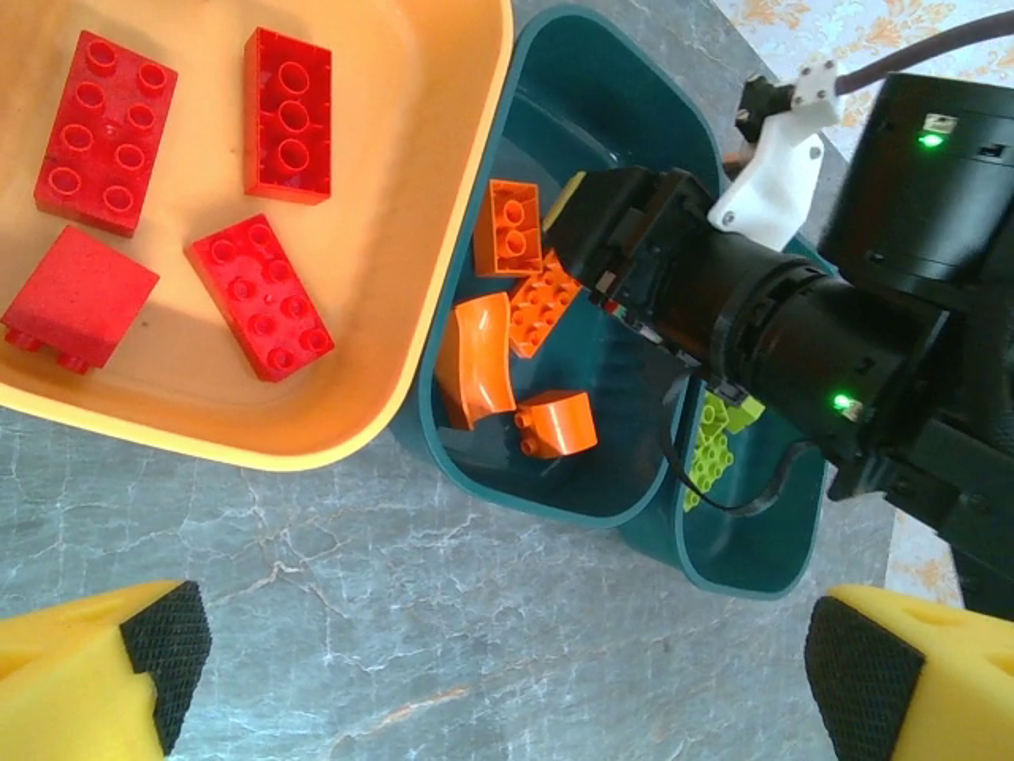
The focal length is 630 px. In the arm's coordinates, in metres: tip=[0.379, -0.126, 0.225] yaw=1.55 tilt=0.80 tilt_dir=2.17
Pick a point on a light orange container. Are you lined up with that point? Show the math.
Light orange container: at (420, 64)
Going straight down, the gripper lands at: (188, 462)
Gap right in the image ≈ 0.107 m
Gap up in the image ≈ 0.190 m
Image right, in the arm's axes = (cos(yaw), sin(yaw)) = (cos(1.55), sin(1.55)) = (0.021, 1.000)
Image up, in the arm's axes = (-sin(yaw), cos(yaw)) = (-1.000, 0.021)
Move = gap right * image right + gap up * image up = 0.107 * (0.021, 1.000) + 0.190 * (-1.000, 0.021) = (-0.188, 0.111) m
New position = tip + move = (0.379, -0.126) + (-0.188, 0.111) = (0.191, -0.015) m
Distance to move = sqrt((-0.188)^2 + 0.111^2) = 0.218 m
Lined up (within 0.02 m)? 0.218 >= 0.02, so no
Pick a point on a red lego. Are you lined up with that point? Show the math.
Red lego: at (118, 94)
Going straight down, the gripper lands at: (188, 462)
Gap right in the image ≈ -0.025 m
Gap up in the image ≈ 0.140 m
Image right, in the arm's axes = (cos(yaw), sin(yaw)) = (cos(1.55), sin(1.55)) = (0.021, 1.000)
Image up, in the arm's axes = (-sin(yaw), cos(yaw)) = (-1.000, 0.021)
Move = gap right * image right + gap up * image up = -0.025 * (0.021, 1.000) + 0.140 * (-1.000, 0.021) = (-0.141, -0.022) m
New position = tip + move = (0.379, -0.126) + (-0.141, -0.022) = (0.238, -0.148) m
Distance to move = sqrt((-0.141)^2 + (-0.022)^2) = 0.143 m
Lined up (within 0.02 m)? 0.143 >= 0.02, so no
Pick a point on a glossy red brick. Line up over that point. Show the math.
Glossy red brick: at (287, 83)
Going straight down, the gripper lands at: (188, 462)
Gap right in the image ≈ 0.037 m
Gap up in the image ≈ 0.159 m
Image right, in the arm's axes = (cos(yaw), sin(yaw)) = (cos(1.55), sin(1.55)) = (0.021, 1.000)
Image up, in the arm's axes = (-sin(yaw), cos(yaw)) = (-1.000, 0.021)
Move = gap right * image right + gap up * image up = 0.037 * (0.021, 1.000) + 0.159 * (-1.000, 0.021) = (-0.158, 0.040) m
New position = tip + move = (0.379, -0.126) + (-0.158, 0.040) = (0.221, -0.086) m
Distance to move = sqrt((-0.158)^2 + 0.040^2) = 0.163 m
Lined up already (within 0.02 m)? 0.163 >= 0.02, so no
